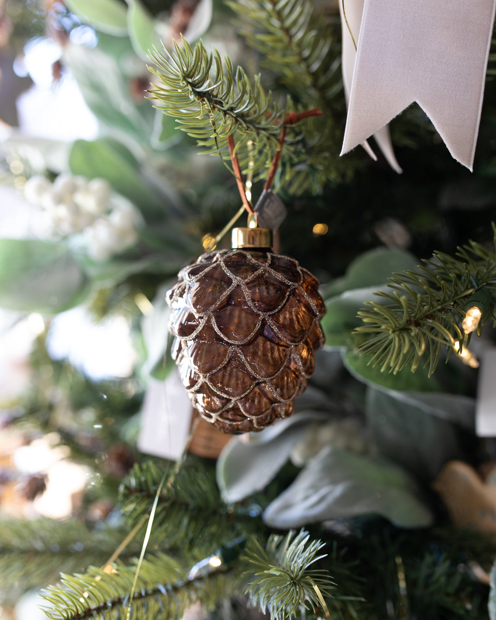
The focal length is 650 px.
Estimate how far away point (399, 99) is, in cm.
27.0
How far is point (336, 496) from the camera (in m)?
0.365
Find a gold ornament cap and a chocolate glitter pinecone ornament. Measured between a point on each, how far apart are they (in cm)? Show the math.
Gold ornament cap: pixel (252, 238), depth: about 31.1 cm
Chocolate glitter pinecone ornament: pixel (245, 332), depth: about 28.8 cm
Difference across the image: about 4.4 cm
Depth difference = 31.1 - 28.8 = 2.3 cm
Total distance = sqrt(difference across the image^2 + depth difference^2) = sqrt(4.4^2 + 2.3^2) = 5.0 cm
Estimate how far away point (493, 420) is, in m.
0.371
